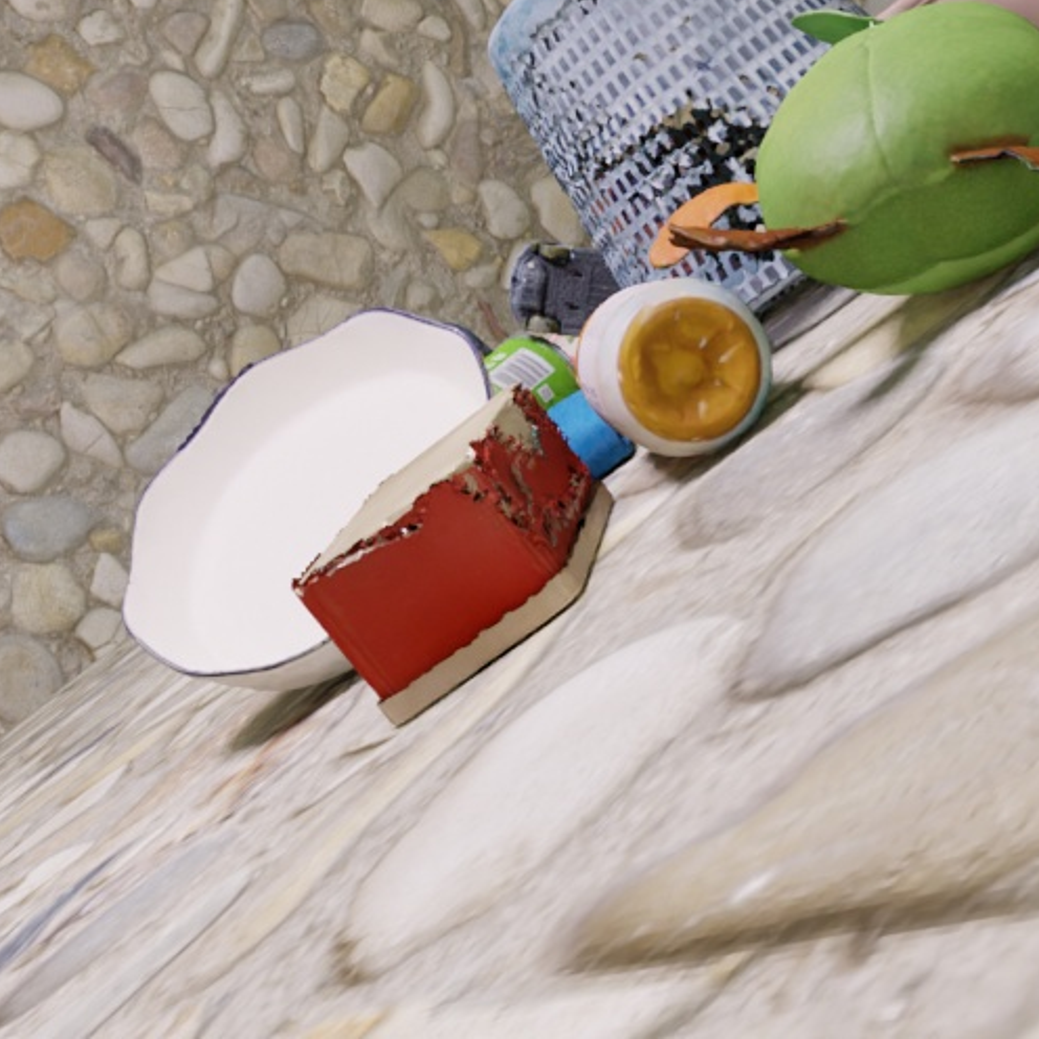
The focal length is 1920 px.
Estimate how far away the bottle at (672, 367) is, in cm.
79.8
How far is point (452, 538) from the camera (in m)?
0.689
